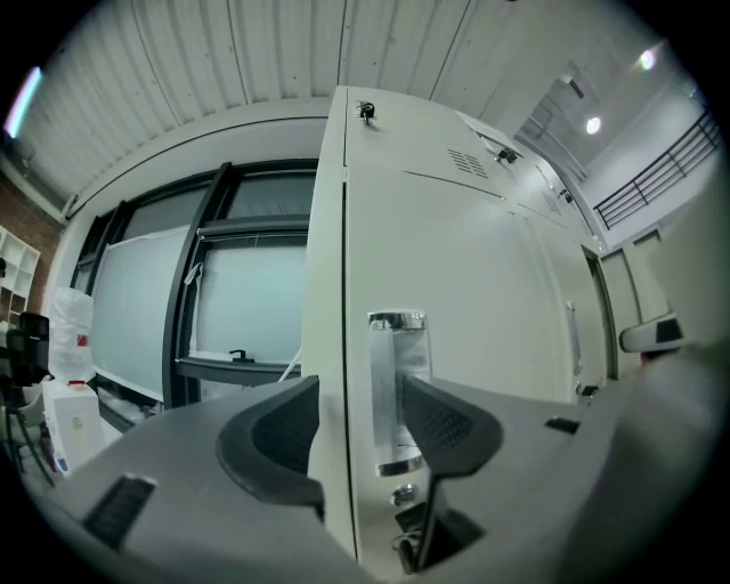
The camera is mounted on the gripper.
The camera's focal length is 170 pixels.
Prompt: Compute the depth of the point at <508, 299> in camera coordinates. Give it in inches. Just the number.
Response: 6.1

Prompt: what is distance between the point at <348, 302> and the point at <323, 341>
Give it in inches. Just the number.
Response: 1.4

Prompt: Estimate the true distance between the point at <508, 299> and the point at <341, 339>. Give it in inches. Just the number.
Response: 7.0

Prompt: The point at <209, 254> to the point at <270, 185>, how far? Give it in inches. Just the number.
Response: 29.7

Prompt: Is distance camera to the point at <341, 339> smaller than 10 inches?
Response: Yes

